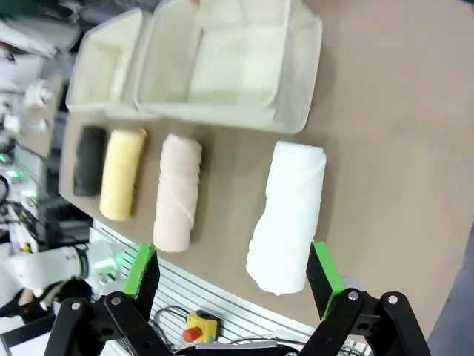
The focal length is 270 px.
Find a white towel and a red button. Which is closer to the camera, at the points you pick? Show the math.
White towel: pixel (289, 215), depth ≈ 35.2 cm
Red button: pixel (194, 331), depth ≈ 62.1 cm
Depths: 35.2 < 62.1
Closer: white towel
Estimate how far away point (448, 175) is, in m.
0.30
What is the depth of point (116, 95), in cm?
68.1
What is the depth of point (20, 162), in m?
1.91
